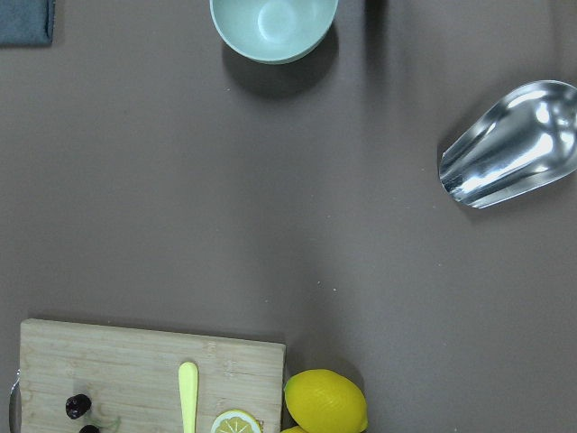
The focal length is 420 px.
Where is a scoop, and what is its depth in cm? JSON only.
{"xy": [519, 148], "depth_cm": 42.4}
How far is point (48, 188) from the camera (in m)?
0.524
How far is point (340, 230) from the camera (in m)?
0.470
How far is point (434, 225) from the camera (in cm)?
45.5
